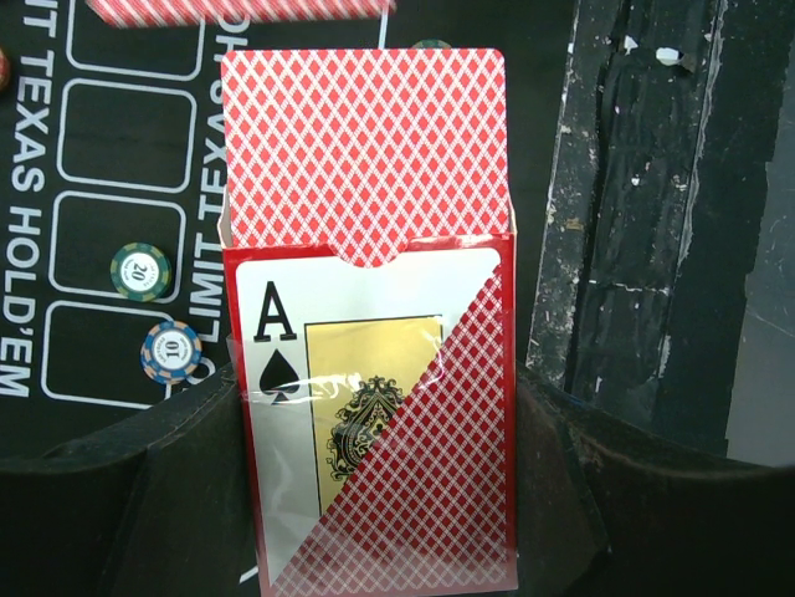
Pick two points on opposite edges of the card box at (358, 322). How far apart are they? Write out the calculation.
Physical size ~ 6.3 cm
Endpoints: (232, 324), (513, 321)
Size in the image = sqrt((513 - 232)**2 + (324 - 321)**2) = 281 px
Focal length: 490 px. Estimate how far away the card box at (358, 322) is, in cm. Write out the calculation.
Depth = focal length * physical size / size in the image = 490 * 6.3 / 281 = 11.0 cm
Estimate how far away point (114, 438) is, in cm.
7.9
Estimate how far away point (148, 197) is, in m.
0.344
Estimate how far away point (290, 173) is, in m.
0.107
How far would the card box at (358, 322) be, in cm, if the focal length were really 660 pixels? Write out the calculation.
Depth = focal length * physical size / size in the image = 660 * 6.3 / 281 = 14.8 cm
